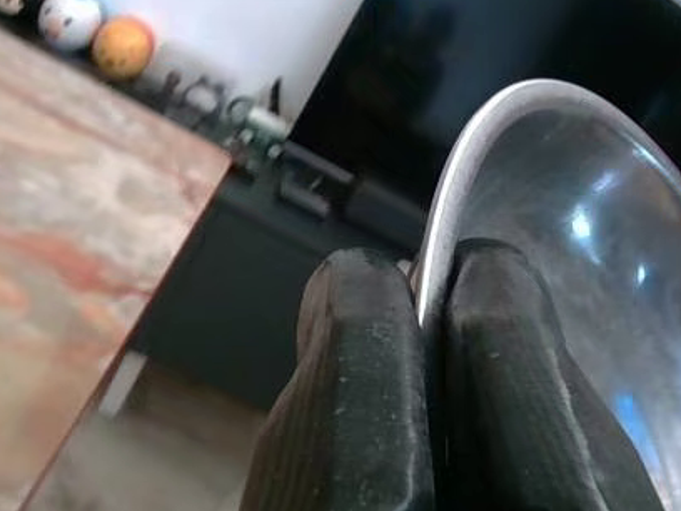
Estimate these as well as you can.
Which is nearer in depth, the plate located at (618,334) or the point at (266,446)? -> That would be the point at (266,446).
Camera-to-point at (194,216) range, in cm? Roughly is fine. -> Maybe 57 centimetres.
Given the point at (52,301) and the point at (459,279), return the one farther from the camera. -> the point at (52,301)
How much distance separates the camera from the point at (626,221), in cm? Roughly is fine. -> The depth is 19 centimetres.
